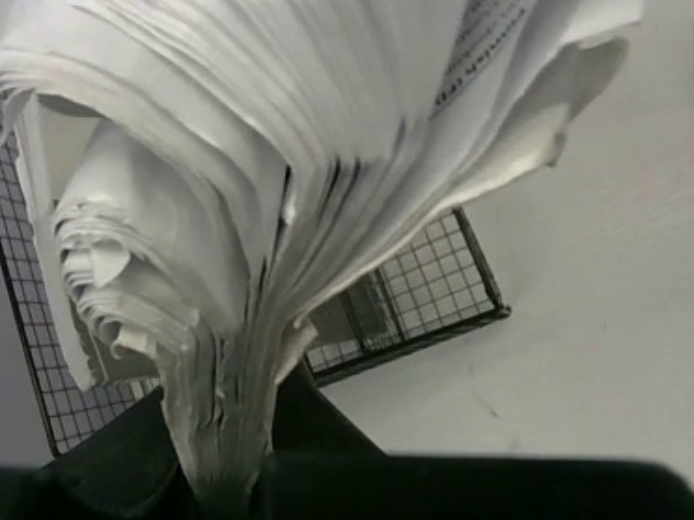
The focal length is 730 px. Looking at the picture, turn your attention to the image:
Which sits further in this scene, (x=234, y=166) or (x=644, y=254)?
(x=644, y=254)

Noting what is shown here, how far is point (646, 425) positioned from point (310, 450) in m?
0.473

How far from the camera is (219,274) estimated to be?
0.333 ft

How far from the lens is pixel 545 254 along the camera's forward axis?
1.740ft

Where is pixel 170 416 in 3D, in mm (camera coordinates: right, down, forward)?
(-23, 20, 92)

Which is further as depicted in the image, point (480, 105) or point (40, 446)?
point (40, 446)

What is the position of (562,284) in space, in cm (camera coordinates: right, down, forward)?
(14.9, 1.7, 52.5)

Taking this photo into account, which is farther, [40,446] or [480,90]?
[40,446]

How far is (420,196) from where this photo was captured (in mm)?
97

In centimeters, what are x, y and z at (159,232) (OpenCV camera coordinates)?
(-2.6, -0.4, 10.0)

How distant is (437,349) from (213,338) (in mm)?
453

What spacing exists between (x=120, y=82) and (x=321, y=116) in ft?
0.085

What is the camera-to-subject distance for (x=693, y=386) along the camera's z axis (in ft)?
1.632

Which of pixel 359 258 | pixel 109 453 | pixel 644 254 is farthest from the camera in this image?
pixel 644 254

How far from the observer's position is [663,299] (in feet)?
1.664

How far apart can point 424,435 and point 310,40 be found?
483 millimetres

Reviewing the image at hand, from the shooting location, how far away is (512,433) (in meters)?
0.526

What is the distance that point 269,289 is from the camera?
9.9 cm

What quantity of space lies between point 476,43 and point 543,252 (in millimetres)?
454

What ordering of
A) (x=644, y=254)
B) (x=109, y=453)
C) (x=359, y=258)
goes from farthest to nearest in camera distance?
1. (x=644, y=254)
2. (x=359, y=258)
3. (x=109, y=453)

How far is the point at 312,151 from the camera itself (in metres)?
0.091

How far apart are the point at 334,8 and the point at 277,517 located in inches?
2.63

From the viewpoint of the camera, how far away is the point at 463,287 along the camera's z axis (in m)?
0.544
